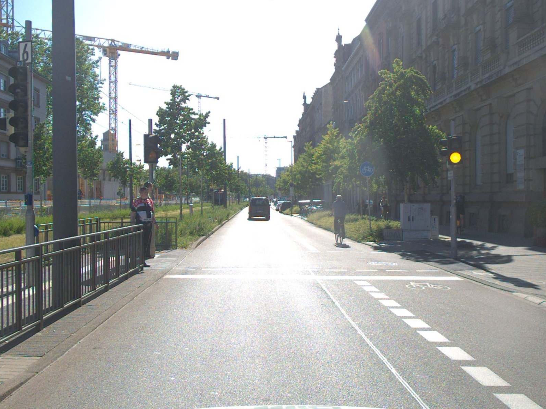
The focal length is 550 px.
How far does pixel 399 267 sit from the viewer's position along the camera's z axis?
13071mm

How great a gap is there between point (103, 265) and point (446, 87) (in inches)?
956

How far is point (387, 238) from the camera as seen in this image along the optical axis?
22306mm

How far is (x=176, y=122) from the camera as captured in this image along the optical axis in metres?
23.7

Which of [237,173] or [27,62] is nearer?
[27,62]

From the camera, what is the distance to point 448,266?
43.6 ft

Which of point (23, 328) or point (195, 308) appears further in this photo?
point (195, 308)

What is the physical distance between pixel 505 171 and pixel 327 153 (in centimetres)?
2132

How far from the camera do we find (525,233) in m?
21.3

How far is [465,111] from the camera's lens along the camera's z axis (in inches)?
1085

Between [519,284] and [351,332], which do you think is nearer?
[351,332]

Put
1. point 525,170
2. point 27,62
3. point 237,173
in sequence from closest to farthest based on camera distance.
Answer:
1. point 27,62
2. point 525,170
3. point 237,173

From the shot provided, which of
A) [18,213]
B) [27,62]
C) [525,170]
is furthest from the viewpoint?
[18,213]

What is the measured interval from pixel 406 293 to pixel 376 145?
15019 mm

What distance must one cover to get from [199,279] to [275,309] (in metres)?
3.26

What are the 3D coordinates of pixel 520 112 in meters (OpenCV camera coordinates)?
(9.79, -3.47, 21.84)

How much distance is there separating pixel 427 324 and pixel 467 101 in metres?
22.9

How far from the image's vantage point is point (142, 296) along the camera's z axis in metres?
8.75

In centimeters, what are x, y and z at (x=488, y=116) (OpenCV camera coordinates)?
(971, -376, 2483)

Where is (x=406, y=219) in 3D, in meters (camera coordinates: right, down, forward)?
(5.40, 0.58, 22.35)

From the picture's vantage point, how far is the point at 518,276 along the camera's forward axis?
11.1m

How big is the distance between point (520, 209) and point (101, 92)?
208ft

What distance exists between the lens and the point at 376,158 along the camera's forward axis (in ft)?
75.6
